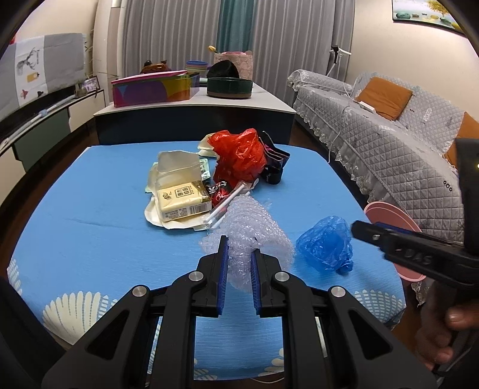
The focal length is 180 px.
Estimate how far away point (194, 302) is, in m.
0.064
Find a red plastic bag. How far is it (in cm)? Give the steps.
Pixel: (242, 159)
Edges: (218, 160), (264, 153)
Size in pixels = √((264 − 218)² + (160 − 153)²) = 47 px
True size ≈ 7.5 cm
Distance = focal length × true size / size in pixels = 180 × 7.5 / 47 = 28.7 cm
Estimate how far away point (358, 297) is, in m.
0.177
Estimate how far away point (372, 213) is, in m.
0.400
